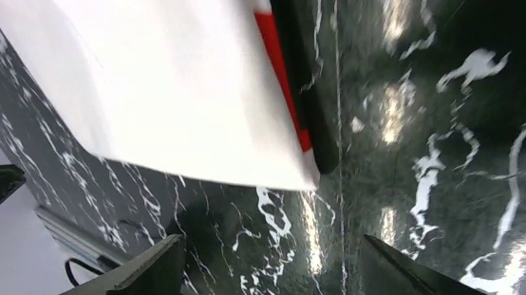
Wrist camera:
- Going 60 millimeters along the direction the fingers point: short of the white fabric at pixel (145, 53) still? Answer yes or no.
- Yes
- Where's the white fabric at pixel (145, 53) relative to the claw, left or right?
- Left
